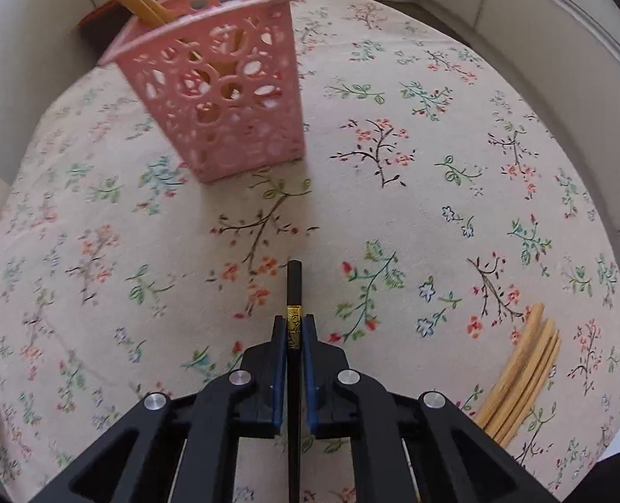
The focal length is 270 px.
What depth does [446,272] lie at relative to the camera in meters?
0.131

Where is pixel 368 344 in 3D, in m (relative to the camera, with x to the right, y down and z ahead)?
(0.028, 0.044, 0.122)

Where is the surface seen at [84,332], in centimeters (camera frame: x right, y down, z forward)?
(-14.3, 5.1, 12.5)

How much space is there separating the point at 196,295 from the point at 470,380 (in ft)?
0.494

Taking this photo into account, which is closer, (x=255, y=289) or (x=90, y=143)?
(x=255, y=289)

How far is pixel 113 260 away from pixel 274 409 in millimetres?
141

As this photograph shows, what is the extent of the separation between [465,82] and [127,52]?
0.253m

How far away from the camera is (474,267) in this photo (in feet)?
0.431

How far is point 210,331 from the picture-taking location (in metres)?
0.126

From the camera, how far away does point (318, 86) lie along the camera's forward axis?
0.179m

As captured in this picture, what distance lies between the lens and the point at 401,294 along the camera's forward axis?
0.129m

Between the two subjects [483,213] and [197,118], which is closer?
[197,118]

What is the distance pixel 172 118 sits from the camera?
10.1 cm

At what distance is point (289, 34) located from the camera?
78 millimetres

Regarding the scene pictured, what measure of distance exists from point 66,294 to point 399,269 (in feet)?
0.709

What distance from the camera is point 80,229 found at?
14.9 centimetres

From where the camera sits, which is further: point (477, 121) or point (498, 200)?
point (477, 121)
